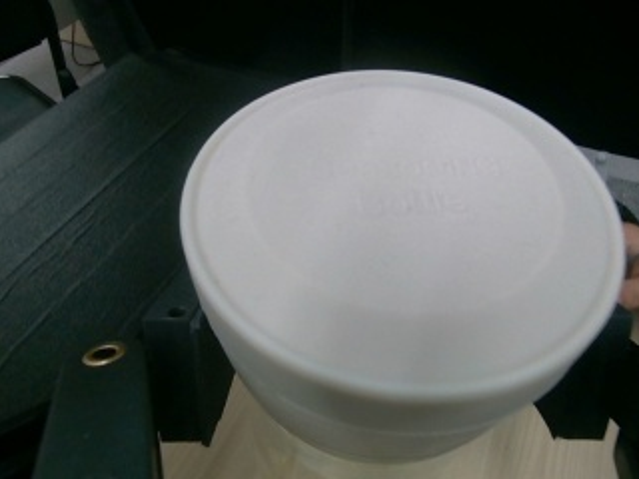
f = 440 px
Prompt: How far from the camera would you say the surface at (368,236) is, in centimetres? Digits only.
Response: 6.3

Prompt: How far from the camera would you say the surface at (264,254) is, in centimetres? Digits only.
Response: 6.1

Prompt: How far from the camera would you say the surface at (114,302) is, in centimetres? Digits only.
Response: 39.2

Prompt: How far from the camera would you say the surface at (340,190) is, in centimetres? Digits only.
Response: 6.8

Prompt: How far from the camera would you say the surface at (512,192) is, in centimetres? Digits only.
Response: 6.7

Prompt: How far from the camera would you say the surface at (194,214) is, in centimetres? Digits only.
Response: 6.5

